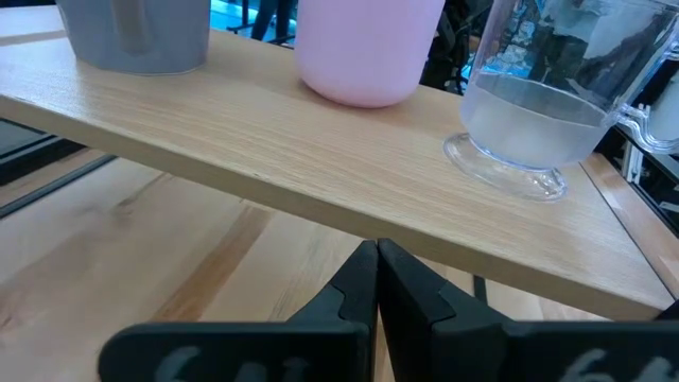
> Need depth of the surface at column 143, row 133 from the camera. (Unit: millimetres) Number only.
143
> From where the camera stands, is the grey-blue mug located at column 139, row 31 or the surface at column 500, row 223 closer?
surface at column 500, row 223
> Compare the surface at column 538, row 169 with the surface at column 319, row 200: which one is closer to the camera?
surface at column 319, row 200
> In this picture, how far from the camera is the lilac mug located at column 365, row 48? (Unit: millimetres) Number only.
180
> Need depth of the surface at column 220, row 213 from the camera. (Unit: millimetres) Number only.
328
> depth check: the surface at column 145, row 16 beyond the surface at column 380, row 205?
yes
